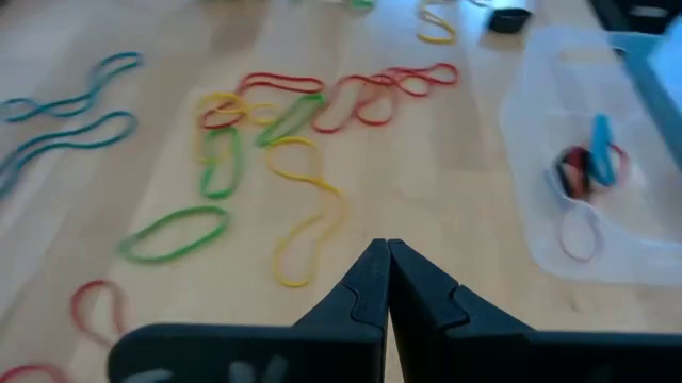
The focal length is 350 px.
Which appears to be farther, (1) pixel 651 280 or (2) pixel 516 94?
(2) pixel 516 94

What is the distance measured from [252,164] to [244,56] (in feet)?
0.47

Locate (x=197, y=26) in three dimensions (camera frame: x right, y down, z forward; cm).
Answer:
(-16.5, -19.1, 38.5)

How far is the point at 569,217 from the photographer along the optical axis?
277 millimetres

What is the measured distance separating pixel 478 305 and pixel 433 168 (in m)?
0.24

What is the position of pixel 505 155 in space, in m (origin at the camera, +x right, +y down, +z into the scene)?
(0.146, -0.036, 0.311)

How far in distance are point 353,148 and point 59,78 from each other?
0.956ft

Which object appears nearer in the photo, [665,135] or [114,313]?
[114,313]

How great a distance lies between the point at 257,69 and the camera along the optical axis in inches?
13.82

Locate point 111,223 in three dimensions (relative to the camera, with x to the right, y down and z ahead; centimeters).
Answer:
(-17.2, 2.1, 25.2)

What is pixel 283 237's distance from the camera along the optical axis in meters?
0.26

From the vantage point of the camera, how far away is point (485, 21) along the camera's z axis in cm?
42.2

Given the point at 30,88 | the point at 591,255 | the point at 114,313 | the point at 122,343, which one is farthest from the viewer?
the point at 30,88

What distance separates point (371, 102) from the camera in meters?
0.34

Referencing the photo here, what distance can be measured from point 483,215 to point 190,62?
31.9 cm

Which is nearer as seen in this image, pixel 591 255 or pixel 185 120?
pixel 591 255

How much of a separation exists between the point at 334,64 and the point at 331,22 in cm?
7.6

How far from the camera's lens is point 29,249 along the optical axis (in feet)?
0.78

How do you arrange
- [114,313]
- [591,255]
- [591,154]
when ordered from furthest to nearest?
[591,154]
[591,255]
[114,313]

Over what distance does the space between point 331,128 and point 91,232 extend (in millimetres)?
205

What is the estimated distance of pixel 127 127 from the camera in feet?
0.99

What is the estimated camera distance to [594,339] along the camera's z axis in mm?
34

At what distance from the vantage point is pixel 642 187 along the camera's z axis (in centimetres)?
30.0
